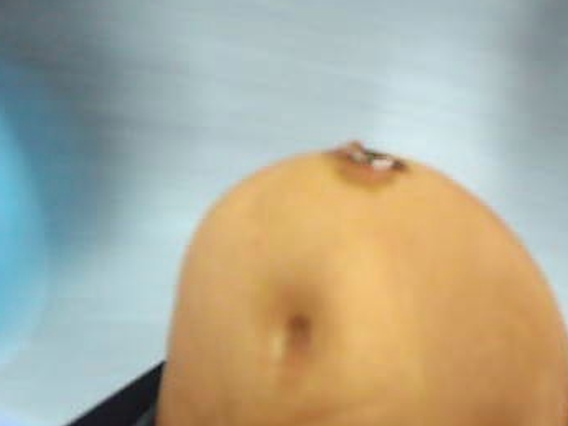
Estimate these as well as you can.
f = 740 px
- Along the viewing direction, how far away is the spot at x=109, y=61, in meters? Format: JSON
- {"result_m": 0.239}
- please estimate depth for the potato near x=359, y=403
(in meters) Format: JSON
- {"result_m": 0.083}
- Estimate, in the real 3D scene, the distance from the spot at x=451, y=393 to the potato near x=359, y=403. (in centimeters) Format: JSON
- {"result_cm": 1.1}
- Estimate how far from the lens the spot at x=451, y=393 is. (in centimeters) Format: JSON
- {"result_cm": 8.4}
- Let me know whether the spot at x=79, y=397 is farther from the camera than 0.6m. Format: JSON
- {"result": false}
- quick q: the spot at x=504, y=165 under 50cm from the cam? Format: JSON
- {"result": true}
